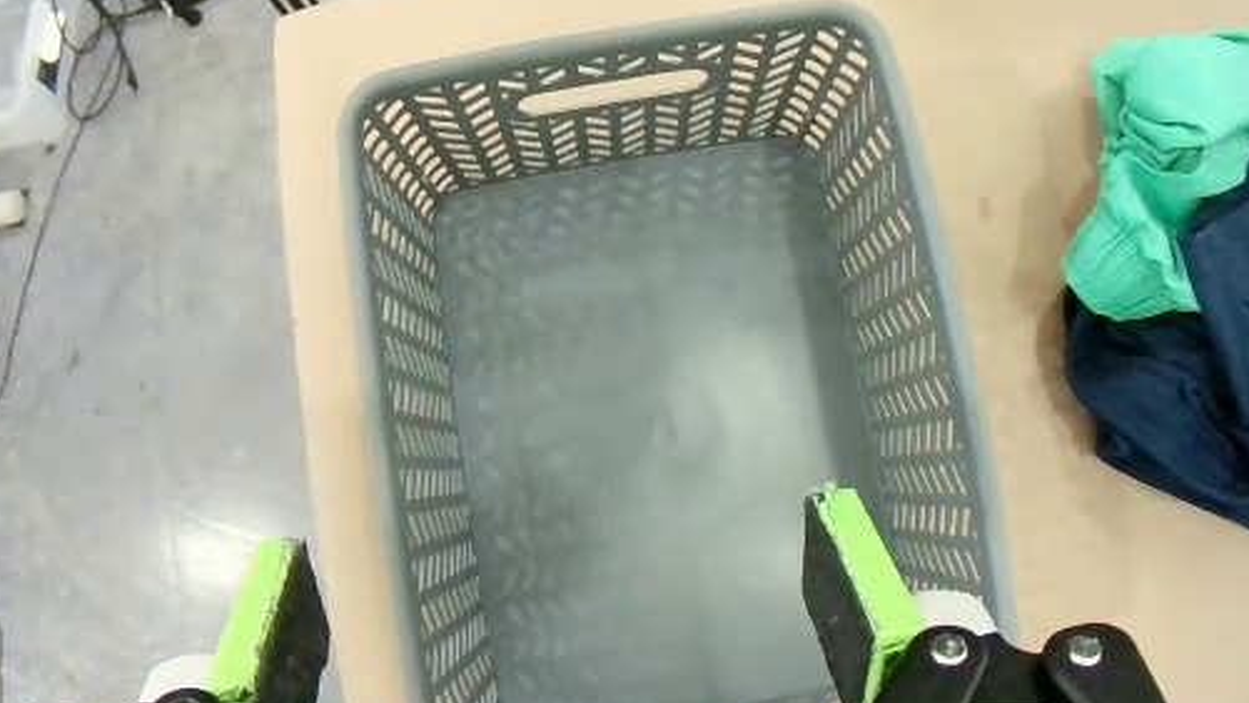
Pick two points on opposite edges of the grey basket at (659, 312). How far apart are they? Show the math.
True size: about 22.1 cm
Edges: (389, 467), (971, 381)
Size in the image = sqrt((971 - 389)^2 + (467 - 381)^2) = 588 px
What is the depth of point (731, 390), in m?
0.435
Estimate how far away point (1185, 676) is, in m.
0.385
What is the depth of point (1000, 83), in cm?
46.6
